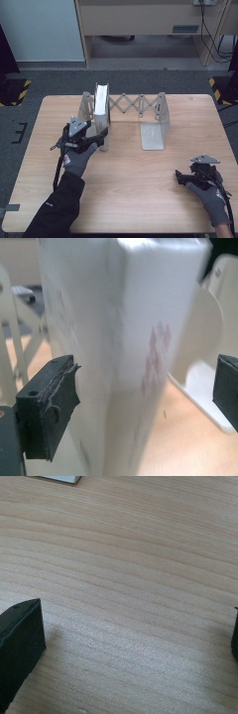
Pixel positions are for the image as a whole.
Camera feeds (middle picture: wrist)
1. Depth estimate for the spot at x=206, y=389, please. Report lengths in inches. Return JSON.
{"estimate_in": 12.7}
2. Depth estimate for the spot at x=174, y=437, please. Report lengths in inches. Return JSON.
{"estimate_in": 10.0}
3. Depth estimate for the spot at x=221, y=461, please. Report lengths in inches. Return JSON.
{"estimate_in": 9.3}
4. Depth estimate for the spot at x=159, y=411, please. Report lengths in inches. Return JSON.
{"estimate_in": 11.2}
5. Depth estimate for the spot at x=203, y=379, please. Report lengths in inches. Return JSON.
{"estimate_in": 13.4}
